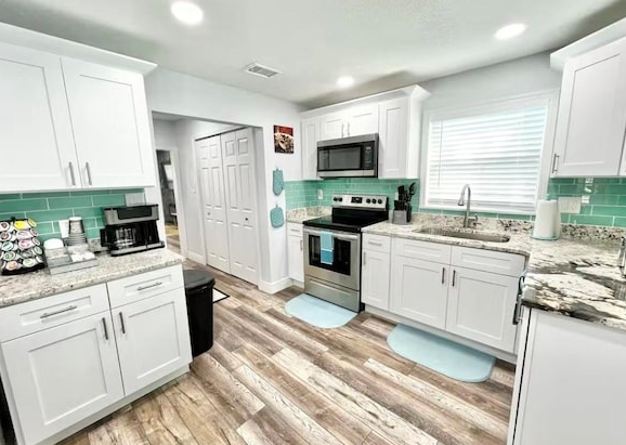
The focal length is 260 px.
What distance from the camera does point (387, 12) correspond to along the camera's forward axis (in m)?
1.45

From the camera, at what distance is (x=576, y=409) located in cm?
95

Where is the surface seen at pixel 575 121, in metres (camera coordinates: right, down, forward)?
(1.71, -0.65, 1.58)

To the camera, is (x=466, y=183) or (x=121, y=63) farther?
(x=466, y=183)

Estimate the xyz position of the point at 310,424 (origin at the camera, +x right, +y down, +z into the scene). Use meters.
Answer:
(-0.01, 1.20, 1.52)

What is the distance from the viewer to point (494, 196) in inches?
91.6

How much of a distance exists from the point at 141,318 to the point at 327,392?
1289 millimetres

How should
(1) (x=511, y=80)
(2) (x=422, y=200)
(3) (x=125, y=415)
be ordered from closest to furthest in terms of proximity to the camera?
(3) (x=125, y=415), (1) (x=511, y=80), (2) (x=422, y=200)

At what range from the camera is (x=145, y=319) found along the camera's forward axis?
166cm

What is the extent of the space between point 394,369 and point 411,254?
0.93m

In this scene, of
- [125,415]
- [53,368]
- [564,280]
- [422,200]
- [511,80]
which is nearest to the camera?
[564,280]

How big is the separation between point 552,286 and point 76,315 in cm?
234

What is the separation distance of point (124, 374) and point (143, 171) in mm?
1298

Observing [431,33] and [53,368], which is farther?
[431,33]

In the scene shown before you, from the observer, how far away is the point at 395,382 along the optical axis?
1.79 m

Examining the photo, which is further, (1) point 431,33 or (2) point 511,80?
(2) point 511,80

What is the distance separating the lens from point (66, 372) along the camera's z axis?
1429 mm

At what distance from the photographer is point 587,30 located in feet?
5.17

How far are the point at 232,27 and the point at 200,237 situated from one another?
3356 mm

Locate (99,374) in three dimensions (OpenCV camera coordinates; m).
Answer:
(-1.20, 0.86, 1.52)

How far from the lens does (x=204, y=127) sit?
376 centimetres

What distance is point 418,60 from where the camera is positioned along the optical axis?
6.76 ft

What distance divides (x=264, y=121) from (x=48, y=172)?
1924mm
